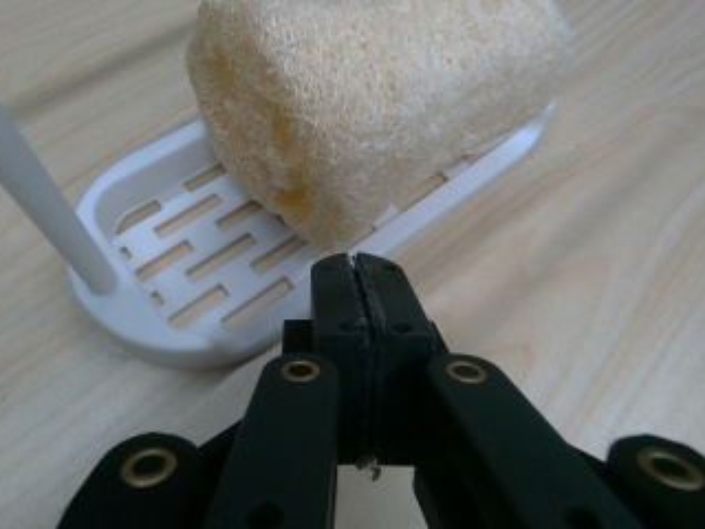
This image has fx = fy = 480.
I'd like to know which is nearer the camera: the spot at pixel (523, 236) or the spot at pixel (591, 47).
The closer one is the spot at pixel (523, 236).
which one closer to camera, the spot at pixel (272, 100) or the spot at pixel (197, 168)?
The spot at pixel (272, 100), I think.
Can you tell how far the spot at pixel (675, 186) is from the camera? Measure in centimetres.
17.1 centimetres.
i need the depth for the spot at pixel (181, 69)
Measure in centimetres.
About 17.4 centimetres from the camera.
